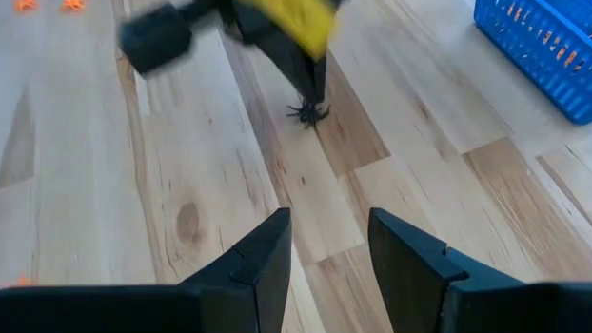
please estimate depth for the surface at column 1, row 126
287 mm
For the surface at column 308, row 108 and the surface at column 561, row 223, which is farther from the camera?
the surface at column 308, row 108
Which sits in front relative to the camera, the surface at column 58, row 99 or the surface at column 212, row 155?
the surface at column 212, row 155
